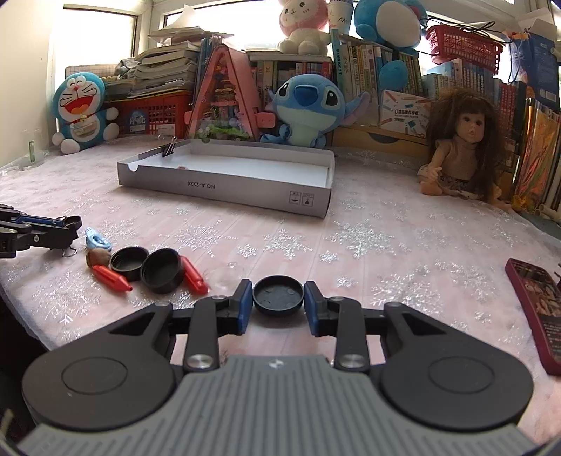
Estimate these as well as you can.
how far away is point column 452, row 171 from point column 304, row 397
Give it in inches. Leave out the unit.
20.9
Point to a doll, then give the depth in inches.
column 459, row 144, 16.1 inches
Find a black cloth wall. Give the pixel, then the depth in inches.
No black cloth wall visible
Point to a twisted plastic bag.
Can't see any twisted plastic bag
